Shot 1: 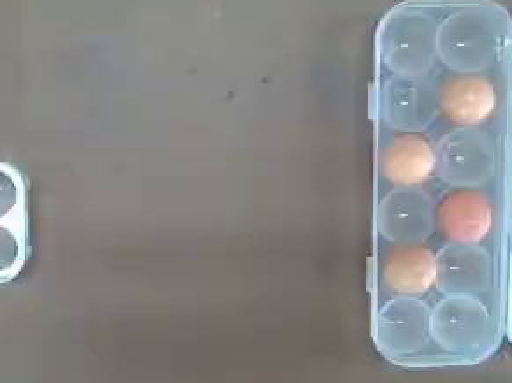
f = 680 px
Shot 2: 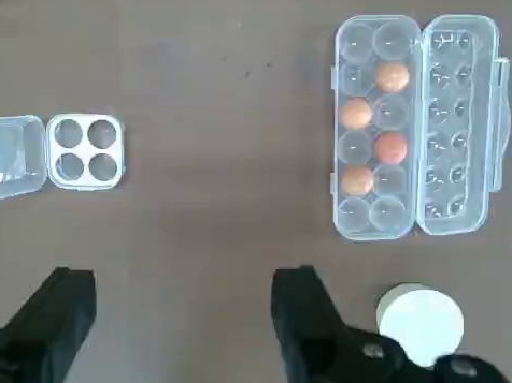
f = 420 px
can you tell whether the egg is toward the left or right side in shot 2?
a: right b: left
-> a
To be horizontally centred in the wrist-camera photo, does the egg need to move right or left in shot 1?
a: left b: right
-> a
